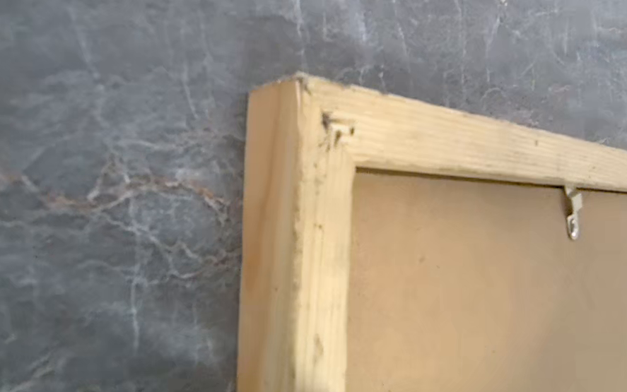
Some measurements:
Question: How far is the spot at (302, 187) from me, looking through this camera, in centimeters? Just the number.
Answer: 9.0

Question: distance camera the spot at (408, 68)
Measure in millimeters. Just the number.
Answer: 138

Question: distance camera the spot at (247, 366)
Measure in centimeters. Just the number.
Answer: 10.0

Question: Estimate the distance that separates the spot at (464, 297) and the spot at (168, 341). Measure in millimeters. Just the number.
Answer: 85

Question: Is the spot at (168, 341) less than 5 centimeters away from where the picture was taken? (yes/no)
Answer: No.

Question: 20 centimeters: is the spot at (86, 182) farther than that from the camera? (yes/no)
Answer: No.

